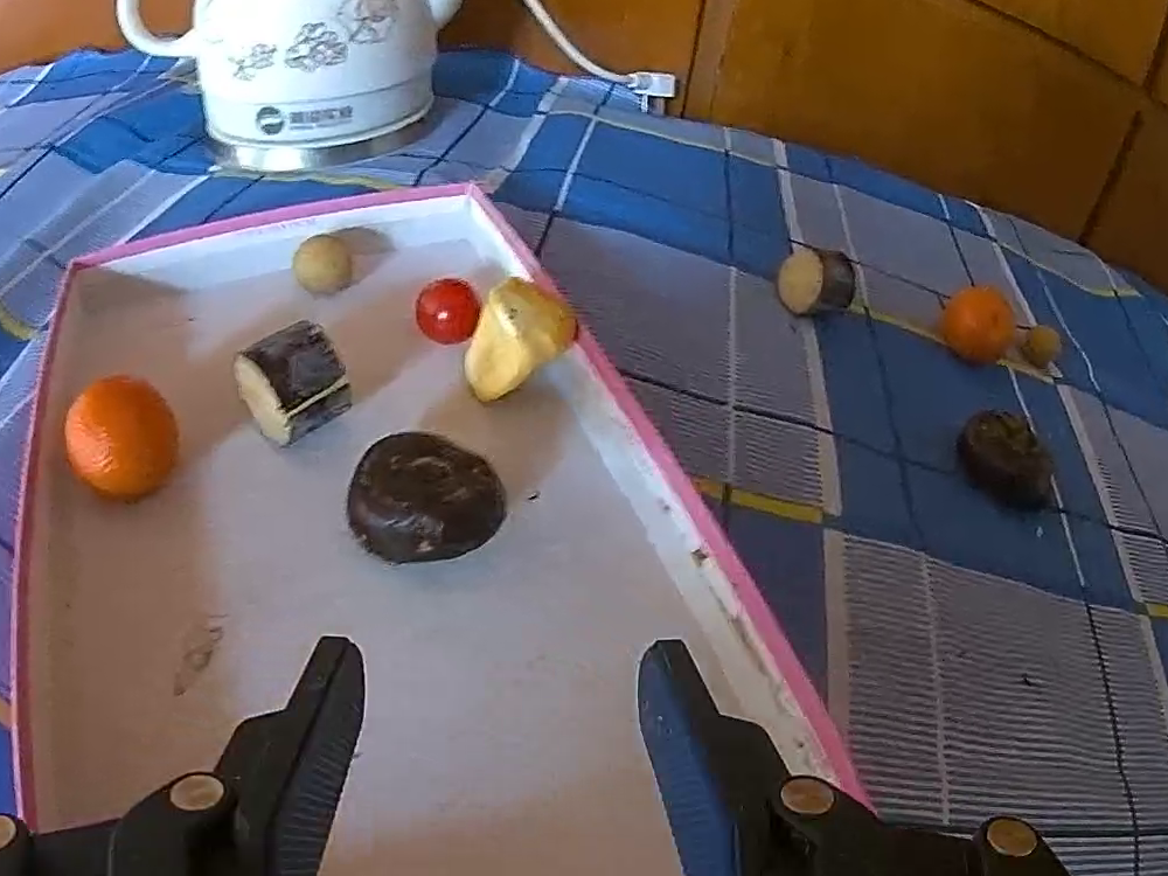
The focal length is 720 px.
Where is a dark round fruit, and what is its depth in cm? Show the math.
Location: (425, 496)
Endpoints: (347, 498), (507, 498)
Size in pixels = 507 − 347 = 160 px
Physical size ≈ 4.5 cm
Depth = focal length × physical size / size in pixels = 720 × 4.5 / 160 = 20.2 cm
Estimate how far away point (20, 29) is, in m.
0.536
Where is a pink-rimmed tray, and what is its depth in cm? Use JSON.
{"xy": [668, 518], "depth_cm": 21.0}
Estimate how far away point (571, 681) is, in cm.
19.0
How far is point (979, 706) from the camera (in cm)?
19.0
